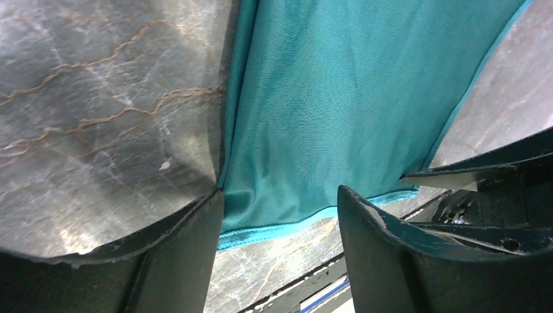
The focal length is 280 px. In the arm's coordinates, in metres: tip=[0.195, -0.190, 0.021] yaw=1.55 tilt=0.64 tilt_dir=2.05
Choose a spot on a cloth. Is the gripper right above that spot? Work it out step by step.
Cloth: at (354, 71)
Spot straight below the gripper: (262, 177)
Error right in the image ~ 0.066 m
Error up in the image ~ 0.048 m
Image right, in the arm's axes = (cos(yaw), sin(yaw)) = (cos(1.55), sin(1.55)) = (0.021, 1.000)
Image up, in the arm's axes = (-sin(yaw), cos(yaw)) = (-1.000, 0.021)
Move = error right * image right + error up * image up = 0.066 * (0.021, 1.000) + 0.048 * (-1.000, 0.021) = (-0.047, 0.067) m
Target = tip + move = (0.195, -0.190) + (-0.047, 0.067) = (0.148, -0.123) m
Distance to move = sqrt((-0.047)**2 + 0.067**2) = 0.082 m
Lined up (within 0.02 m)? 0.082 >= 0.02, so no
